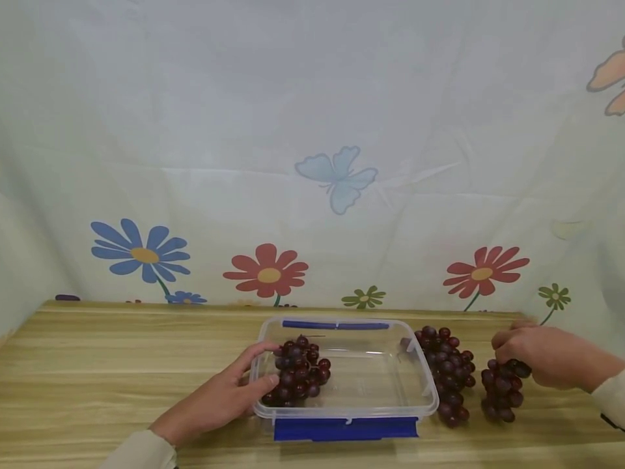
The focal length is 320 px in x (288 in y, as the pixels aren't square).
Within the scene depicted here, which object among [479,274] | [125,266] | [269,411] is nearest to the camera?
[269,411]

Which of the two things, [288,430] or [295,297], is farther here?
[295,297]

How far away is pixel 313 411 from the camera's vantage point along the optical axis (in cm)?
40.0

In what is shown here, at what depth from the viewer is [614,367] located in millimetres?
335

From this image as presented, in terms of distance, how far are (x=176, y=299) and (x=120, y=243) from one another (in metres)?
0.171

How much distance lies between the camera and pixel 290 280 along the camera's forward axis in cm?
61.3

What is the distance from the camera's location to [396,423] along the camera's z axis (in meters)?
0.414

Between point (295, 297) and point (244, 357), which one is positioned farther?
point (295, 297)

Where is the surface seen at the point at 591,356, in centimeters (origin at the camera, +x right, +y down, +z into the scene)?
(32.7, 15.8, 35.2)

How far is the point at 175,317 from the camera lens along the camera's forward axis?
24.53 inches

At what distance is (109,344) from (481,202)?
2.212 ft

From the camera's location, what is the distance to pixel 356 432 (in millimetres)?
404

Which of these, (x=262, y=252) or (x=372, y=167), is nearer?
(x=372, y=167)

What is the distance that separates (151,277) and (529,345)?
1.993 ft

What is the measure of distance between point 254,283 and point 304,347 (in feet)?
0.529

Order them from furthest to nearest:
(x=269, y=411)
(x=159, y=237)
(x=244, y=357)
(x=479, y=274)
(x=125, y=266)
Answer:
(x=479, y=274), (x=125, y=266), (x=159, y=237), (x=244, y=357), (x=269, y=411)

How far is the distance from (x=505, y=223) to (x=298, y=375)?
0.449 meters

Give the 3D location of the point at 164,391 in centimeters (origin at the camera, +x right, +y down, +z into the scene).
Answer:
(-22.2, 26.3, 49.5)

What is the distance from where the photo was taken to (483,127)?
0.430 metres

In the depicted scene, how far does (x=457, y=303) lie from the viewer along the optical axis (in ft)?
2.286

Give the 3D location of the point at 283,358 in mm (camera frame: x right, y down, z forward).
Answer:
(-44, 216, 505)

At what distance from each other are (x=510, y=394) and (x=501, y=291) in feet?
0.947

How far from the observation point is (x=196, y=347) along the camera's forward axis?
1.869 ft
